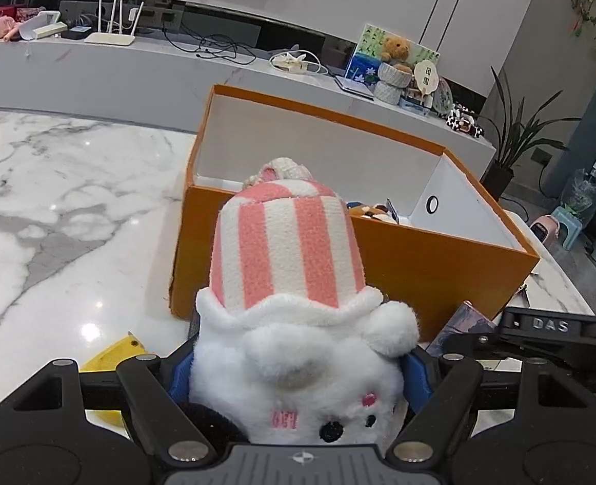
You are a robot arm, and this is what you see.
The actual distance between the spot at pixel (578, 165) and the spot at pixel (388, 392) is close to 2.74 metres.
From where the picture was taken, the spot at pixel (151, 70) is about 1.26 metres away.
The estimated distance from the spot at pixel (187, 40) to the spot at pixel (595, 221) is 2.72 metres.
The distance between the lens and the spot at pixel (187, 40) is 1.39 metres.
From the lens, the spot at pixel (388, 392) is about 0.11 metres away.
The spot at pixel (164, 43) has a depth from the camera of 1.31 metres.
The spot at pixel (277, 365) has a depth from the camera of 0.10 metres.
The distance from the camera to the spot at pixel (578, 165) is 2.03 metres.
